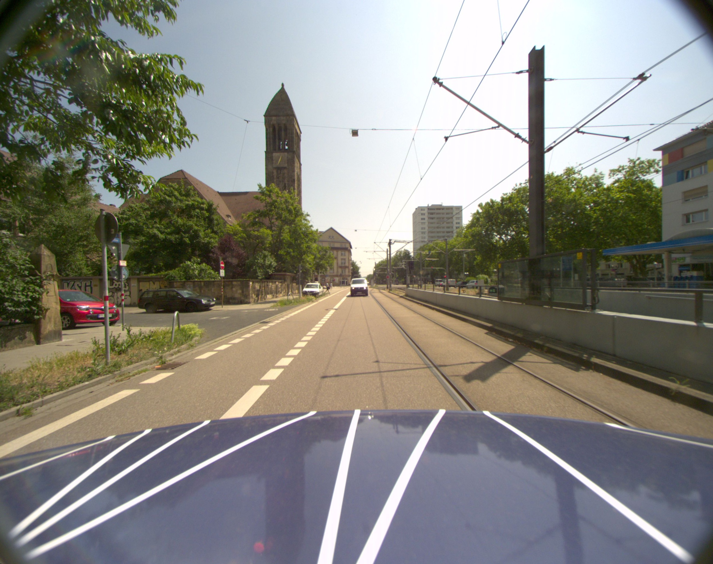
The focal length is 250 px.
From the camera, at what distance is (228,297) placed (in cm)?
1905

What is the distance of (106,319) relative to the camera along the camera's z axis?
10.1 meters

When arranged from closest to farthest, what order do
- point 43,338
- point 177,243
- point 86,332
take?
1. point 43,338
2. point 86,332
3. point 177,243

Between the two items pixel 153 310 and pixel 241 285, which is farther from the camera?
pixel 241 285

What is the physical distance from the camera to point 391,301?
2018 centimetres

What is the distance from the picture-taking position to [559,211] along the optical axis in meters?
41.3

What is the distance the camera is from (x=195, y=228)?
75.3ft

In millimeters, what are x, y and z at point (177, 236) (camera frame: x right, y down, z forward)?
(-16174, -4366, 22501)

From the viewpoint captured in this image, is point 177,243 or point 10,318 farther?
point 177,243

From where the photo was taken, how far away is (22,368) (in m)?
5.18

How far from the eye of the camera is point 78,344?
7.38 meters

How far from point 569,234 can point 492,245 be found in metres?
11.9

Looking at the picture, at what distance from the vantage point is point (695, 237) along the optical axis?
74.2ft

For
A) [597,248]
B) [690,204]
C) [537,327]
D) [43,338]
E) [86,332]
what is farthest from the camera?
[597,248]

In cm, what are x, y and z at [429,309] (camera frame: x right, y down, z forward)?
(389, 137, 1365)

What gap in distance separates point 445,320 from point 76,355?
11318 millimetres

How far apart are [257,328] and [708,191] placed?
5085cm

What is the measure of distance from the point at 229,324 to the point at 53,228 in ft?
73.9

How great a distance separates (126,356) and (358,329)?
616cm

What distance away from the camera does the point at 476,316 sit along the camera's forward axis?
9.18 metres

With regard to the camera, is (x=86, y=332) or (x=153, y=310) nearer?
(x=86, y=332)

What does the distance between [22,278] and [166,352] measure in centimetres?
413

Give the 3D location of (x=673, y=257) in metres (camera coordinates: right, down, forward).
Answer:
(41.33, -3.52, 32.80)
